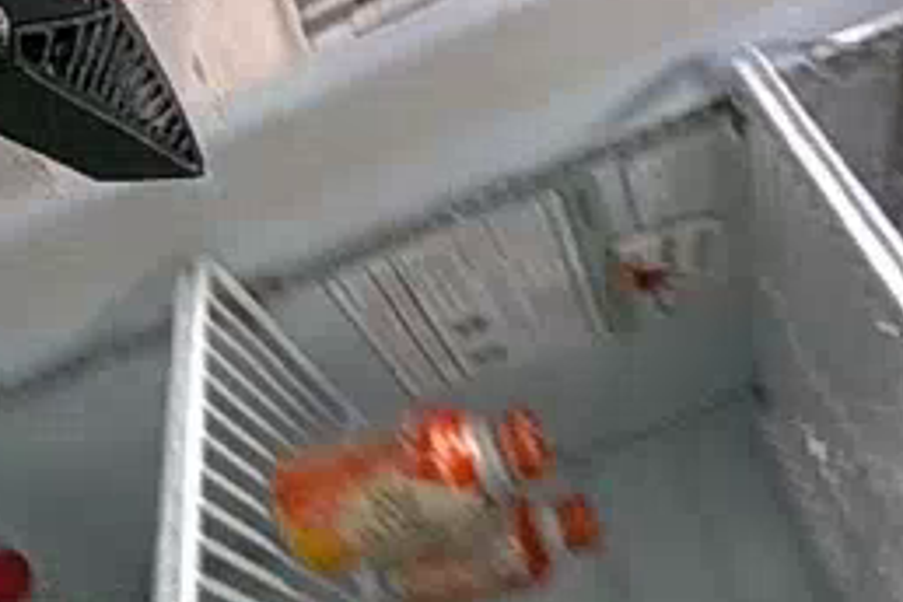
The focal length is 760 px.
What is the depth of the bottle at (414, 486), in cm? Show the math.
True size: about 13.0 cm
Edges: (285, 530), (547, 442)
Size in the image = sqrt((547 - 285)^2 + (530 - 442)^2) = 276 px
Distance from the camera = focal length * true size / size in the image = 760 * 13.0 / 276 = 35.8 cm
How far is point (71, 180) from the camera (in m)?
0.373
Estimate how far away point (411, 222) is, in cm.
40.9
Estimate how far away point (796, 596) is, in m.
0.544
